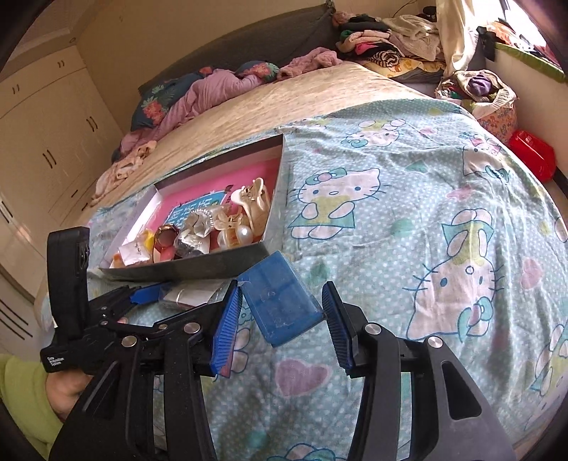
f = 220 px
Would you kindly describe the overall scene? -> A black gripper is holding a small blue object above a bed covered with a light blue cartoon-cat sheet. A shallow dark box with a pink interior and various small items sits on the bed. Pale cabinets stand on the left, and piles of clothes can be seen in the background.
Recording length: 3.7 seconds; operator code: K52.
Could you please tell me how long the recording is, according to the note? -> The recording is 3.7 seconds long.
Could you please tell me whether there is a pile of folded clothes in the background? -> Yes, there is a pile of folded clothes in the background.
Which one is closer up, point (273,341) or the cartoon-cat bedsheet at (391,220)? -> point (273,341)
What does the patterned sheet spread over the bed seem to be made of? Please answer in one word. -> Fabric
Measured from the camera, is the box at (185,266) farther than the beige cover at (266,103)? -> no
